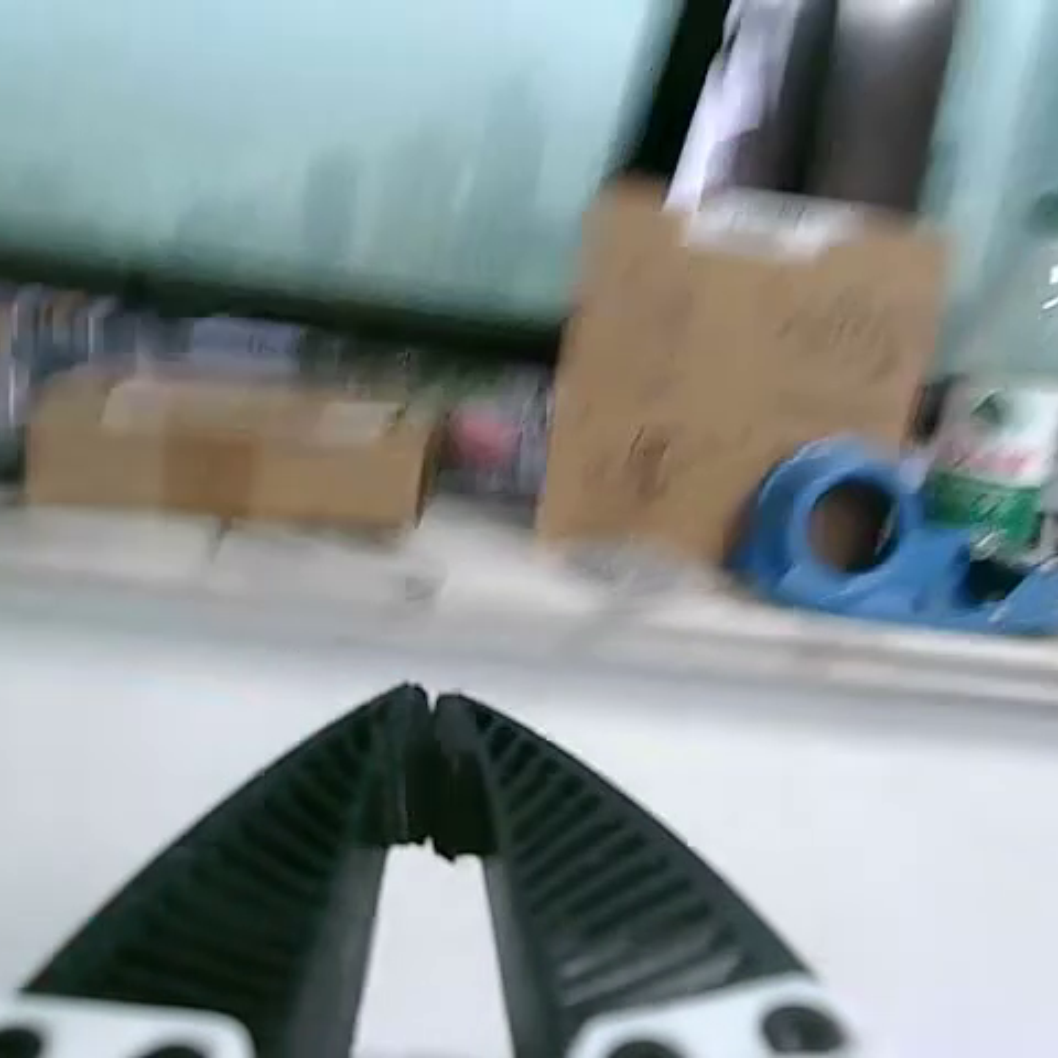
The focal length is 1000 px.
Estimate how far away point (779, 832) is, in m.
0.565
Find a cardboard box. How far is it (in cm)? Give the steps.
Location: (746, 329)
Edges: (564, 351), (915, 402)
Size in the image = sqrt((915 - 564)^2 + (402 - 351)^2) = 355 px
Physical size ≈ 19.5 cm
Depth = focal length * physical size / size in the image = 1000 * 19.5 / 355 = 54.9 cm
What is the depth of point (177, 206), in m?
0.883
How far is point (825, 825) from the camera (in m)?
0.568
